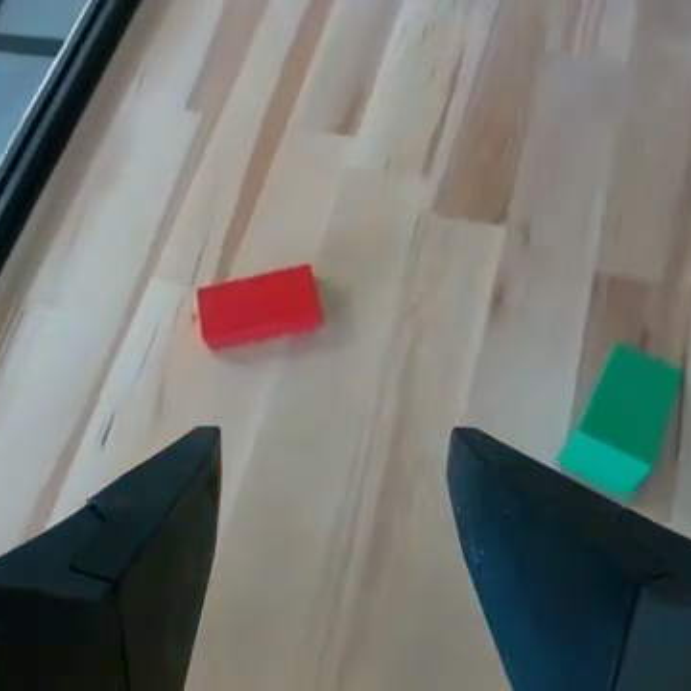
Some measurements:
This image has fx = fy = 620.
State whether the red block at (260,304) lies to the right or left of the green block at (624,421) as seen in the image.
left

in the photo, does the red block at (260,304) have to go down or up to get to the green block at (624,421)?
down

